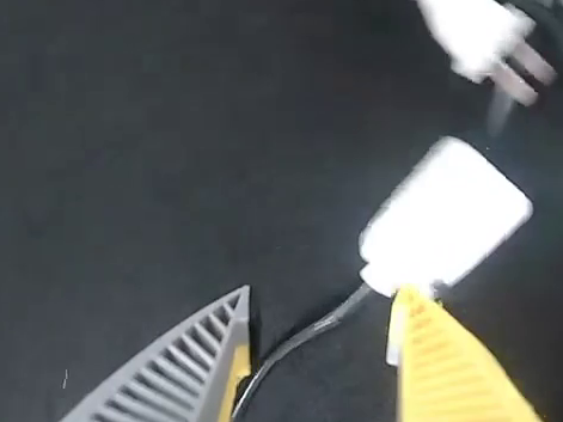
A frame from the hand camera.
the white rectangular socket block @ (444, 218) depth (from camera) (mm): 163
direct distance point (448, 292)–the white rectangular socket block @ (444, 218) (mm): 25
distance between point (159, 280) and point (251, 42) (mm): 81
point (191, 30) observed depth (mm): 170
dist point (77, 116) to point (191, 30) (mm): 45
